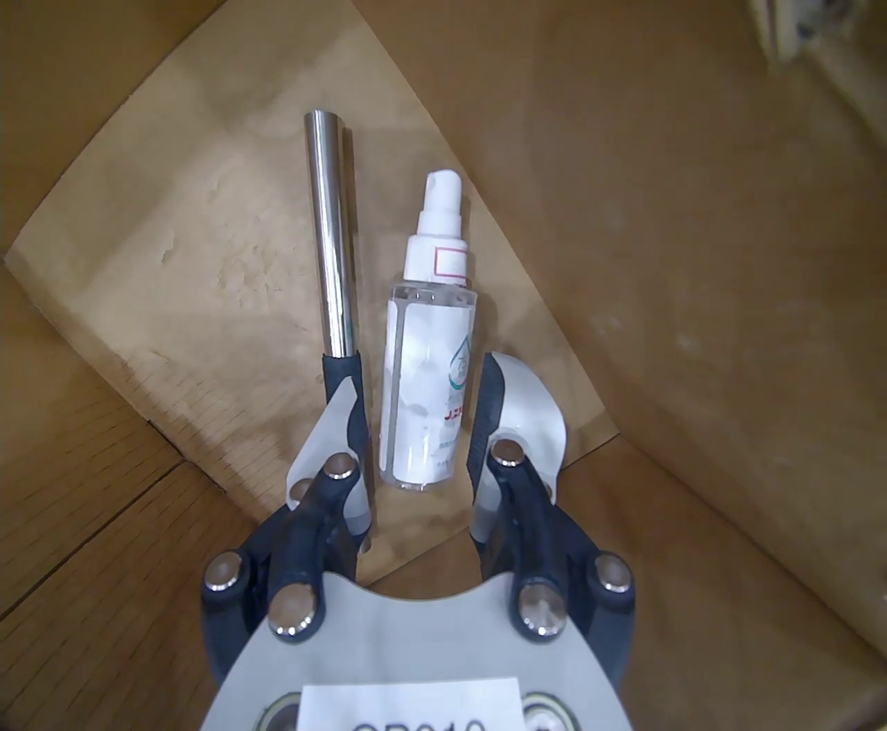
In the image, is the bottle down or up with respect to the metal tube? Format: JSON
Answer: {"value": "down"}
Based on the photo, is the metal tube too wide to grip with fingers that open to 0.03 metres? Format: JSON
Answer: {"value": false}
